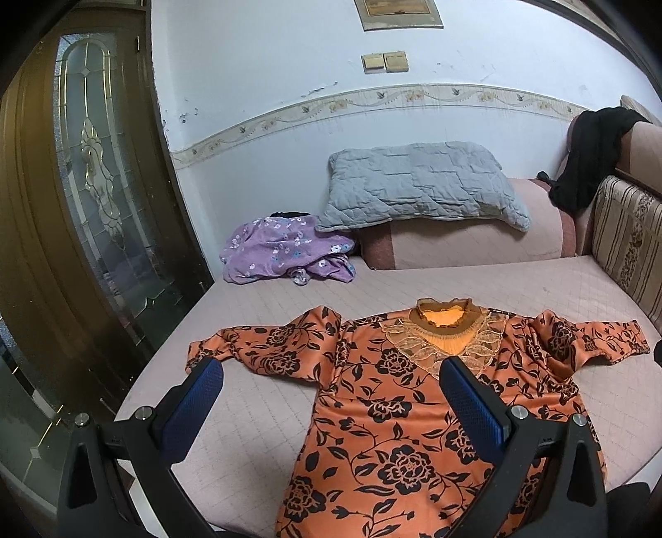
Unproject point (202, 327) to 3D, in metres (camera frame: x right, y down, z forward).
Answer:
(-0.356, 0.121, 0.640)

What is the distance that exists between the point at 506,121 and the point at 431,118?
12.82 inches

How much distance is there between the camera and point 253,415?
380mm

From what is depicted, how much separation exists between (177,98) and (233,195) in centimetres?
64.2

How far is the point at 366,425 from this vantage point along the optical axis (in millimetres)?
331

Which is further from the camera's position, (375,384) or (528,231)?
(528,231)

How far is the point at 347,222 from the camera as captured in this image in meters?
0.693

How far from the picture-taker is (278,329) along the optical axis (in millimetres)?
543

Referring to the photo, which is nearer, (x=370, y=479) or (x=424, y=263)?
(x=370, y=479)

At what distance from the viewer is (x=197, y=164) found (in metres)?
1.029

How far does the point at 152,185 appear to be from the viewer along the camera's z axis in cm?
86.2

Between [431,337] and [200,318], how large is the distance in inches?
24.48

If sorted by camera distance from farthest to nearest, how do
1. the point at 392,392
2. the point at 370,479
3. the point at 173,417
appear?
the point at 392,392 → the point at 370,479 → the point at 173,417

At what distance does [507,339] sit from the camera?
15.63 inches

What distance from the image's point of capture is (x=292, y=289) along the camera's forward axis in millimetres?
715

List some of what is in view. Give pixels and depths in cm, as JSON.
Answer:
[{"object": "orange floral blouse", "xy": [414, 414], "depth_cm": 32.0}, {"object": "pink quilted bed", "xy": [255, 414], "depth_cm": 38.2}]

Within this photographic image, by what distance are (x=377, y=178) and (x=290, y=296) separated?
418 mm

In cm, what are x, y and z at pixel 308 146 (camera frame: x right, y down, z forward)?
(-8.7, -55.1, 91.2)
